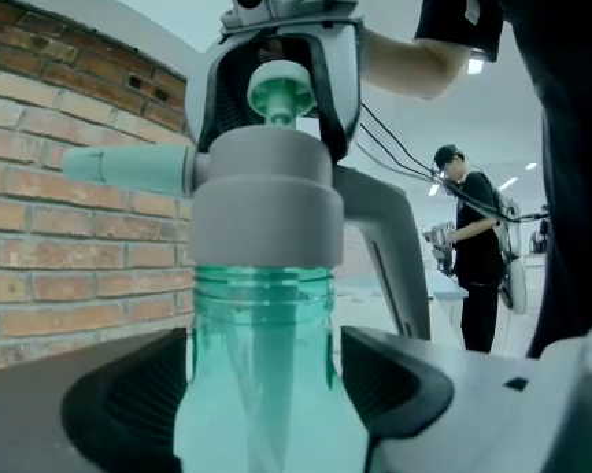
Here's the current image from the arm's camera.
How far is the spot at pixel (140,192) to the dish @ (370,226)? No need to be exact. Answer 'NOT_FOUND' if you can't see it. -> NOT_FOUND
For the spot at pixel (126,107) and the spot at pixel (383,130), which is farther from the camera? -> The spot at pixel (383,130).
